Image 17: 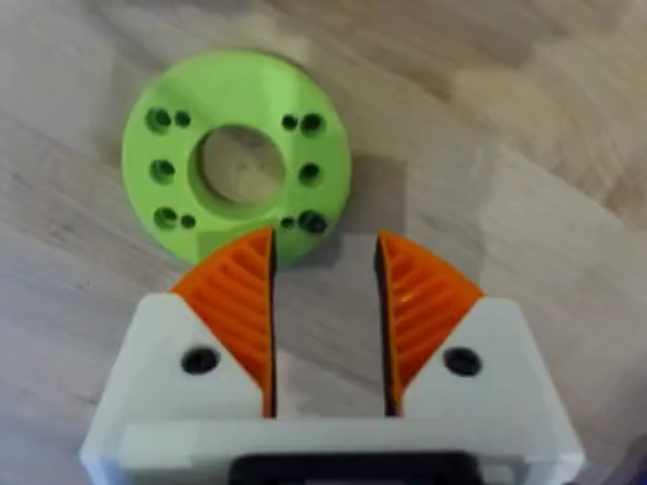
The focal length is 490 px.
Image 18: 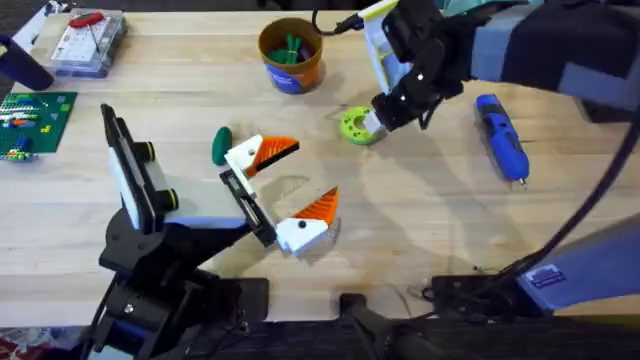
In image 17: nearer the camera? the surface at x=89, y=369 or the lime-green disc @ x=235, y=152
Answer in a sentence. When the surface at x=89, y=369 and the lime-green disc @ x=235, y=152 are compared by distance to the camera, the closer is the lime-green disc @ x=235, y=152.
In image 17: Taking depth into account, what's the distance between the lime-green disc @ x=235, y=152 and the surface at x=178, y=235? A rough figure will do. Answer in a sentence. Between the lime-green disc @ x=235, y=152 and the surface at x=178, y=235, the distance is 4cm.
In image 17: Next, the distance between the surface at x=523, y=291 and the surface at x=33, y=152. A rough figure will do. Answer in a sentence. The straight-line distance between the surface at x=523, y=291 and the surface at x=33, y=152 is 23cm.
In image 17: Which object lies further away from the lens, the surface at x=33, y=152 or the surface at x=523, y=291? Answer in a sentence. Between the surface at x=33, y=152 and the surface at x=523, y=291, the greater distance from the camera belongs to the surface at x=523, y=291.
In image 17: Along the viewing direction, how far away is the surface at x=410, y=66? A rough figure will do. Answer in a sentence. From the lens, the surface at x=410, y=66 is about 19cm away.
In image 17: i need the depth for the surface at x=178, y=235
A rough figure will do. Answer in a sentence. From where the picture was taken, the surface at x=178, y=235 is about 20cm away.
